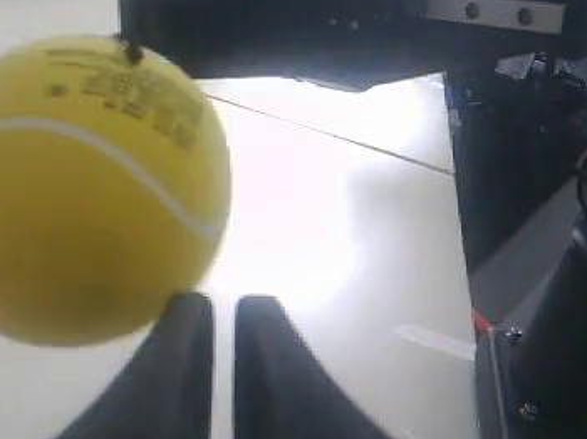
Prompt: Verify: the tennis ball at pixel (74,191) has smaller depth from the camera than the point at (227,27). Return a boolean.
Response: True

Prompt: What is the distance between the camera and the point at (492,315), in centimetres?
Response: 132.2 centimetres

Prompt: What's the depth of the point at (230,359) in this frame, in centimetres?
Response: 11.1 centimetres

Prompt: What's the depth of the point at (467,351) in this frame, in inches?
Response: 21.7 inches

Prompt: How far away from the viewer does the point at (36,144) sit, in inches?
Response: 5.1 inches

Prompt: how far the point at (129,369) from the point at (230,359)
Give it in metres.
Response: 0.023 metres

